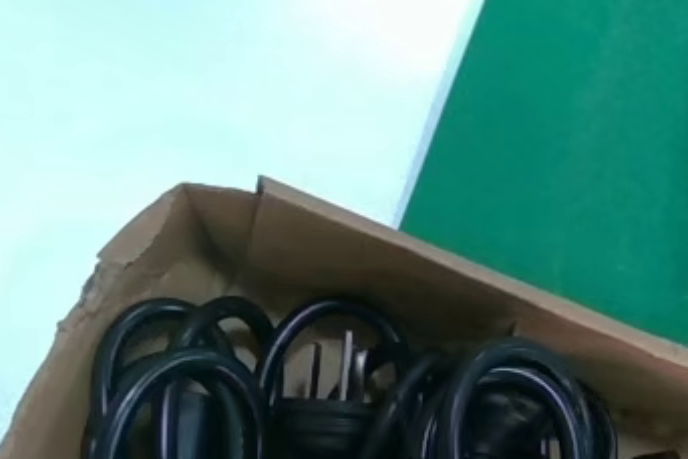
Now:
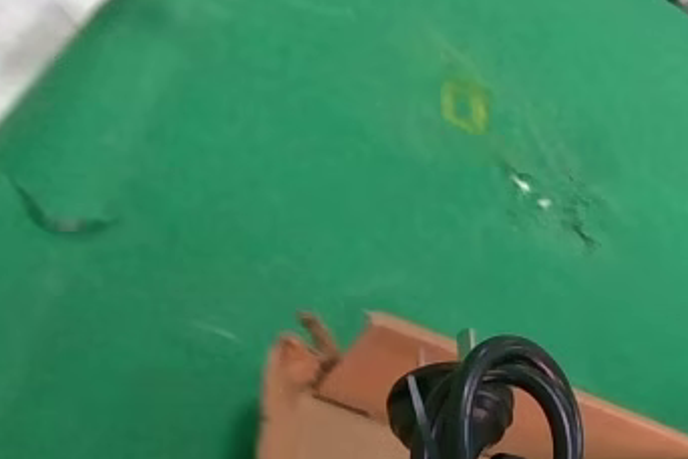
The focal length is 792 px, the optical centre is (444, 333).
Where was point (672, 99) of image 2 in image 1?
out of view
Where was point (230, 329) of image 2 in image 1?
out of view
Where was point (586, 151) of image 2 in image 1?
out of view
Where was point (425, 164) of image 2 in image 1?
out of view
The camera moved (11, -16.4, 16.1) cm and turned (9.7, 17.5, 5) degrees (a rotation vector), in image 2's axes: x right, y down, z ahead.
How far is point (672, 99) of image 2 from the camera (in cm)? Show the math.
In image 1: out of view, so can't triangulate
Depth ≈ 65.1 cm
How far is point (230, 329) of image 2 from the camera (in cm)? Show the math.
In image 1: out of view, so can't triangulate
Depth ≈ 32.3 cm
